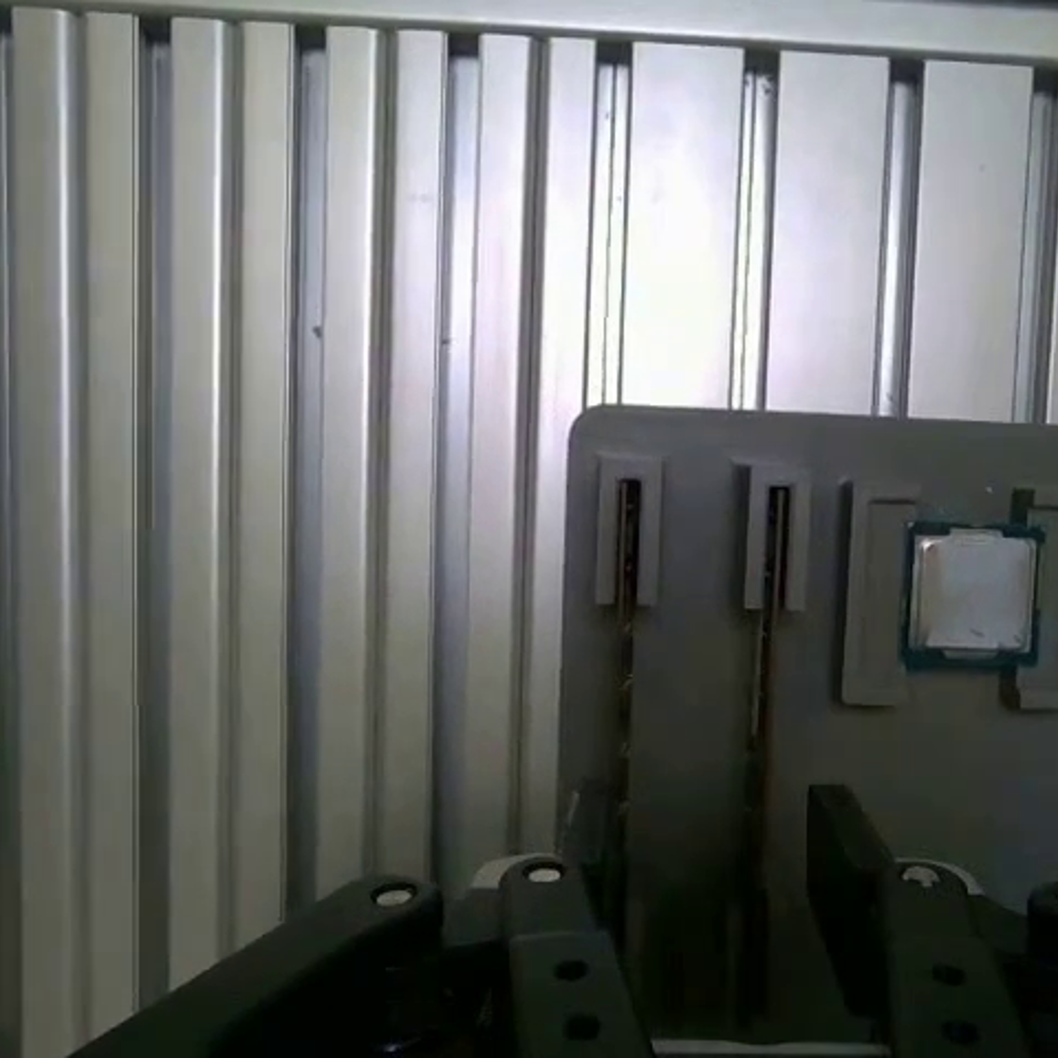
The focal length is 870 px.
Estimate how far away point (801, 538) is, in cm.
21.4
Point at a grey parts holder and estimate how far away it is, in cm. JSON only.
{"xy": [1006, 772], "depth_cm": 23.7}
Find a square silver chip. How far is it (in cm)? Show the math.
Location: (975, 574)
Opposite edges: (911, 588), (1034, 595)
Size in pixels = √((1034 - 911)² + (595 - 588)²) = 123 px
Real size ≈ 3.2 cm
Depth = focal length × real size / size in pixels = 870 × 3.2 / 123 = 22.6 cm
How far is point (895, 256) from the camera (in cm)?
23.4
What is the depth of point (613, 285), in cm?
23.2
